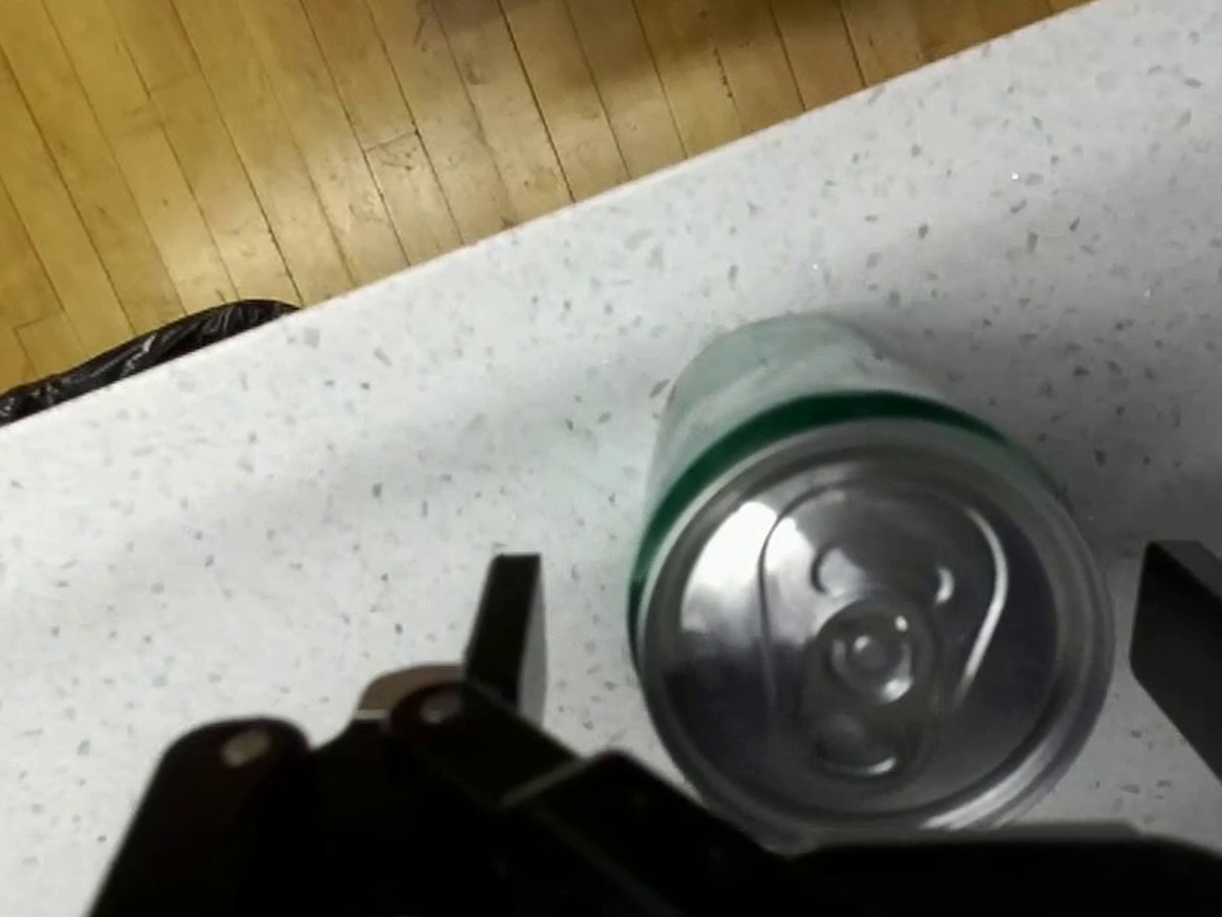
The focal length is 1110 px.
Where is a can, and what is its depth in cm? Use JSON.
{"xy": [875, 612], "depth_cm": 13.2}
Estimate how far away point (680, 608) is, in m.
0.136
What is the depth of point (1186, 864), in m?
0.094
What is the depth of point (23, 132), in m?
1.103
